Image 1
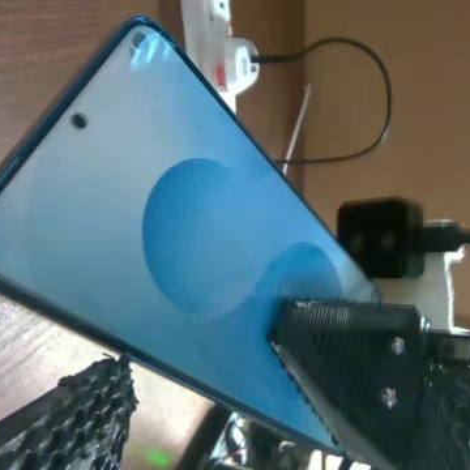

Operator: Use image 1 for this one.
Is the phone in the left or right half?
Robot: left
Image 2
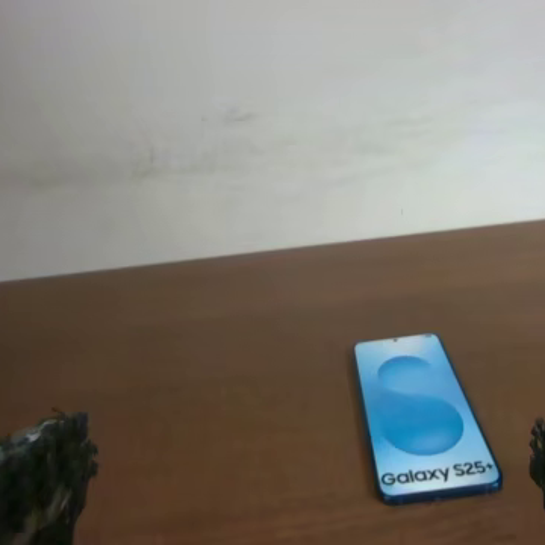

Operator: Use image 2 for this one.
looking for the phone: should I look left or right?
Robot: right
